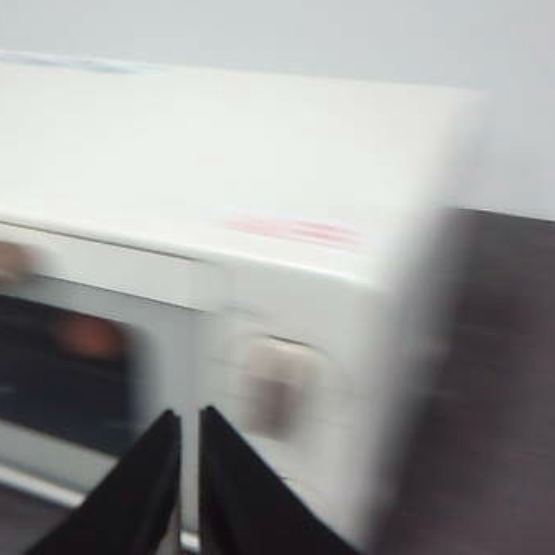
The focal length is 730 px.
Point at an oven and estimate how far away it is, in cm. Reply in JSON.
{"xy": [110, 259], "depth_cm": 29.7}
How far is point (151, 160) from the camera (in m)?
0.346
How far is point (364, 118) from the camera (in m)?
0.384
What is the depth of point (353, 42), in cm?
66.2
